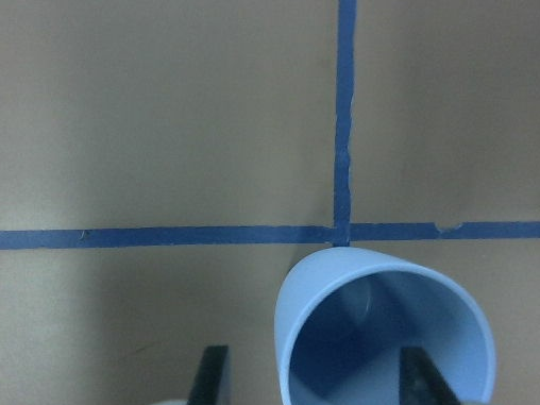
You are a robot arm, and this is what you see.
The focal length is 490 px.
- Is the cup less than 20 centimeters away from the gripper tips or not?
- Yes.
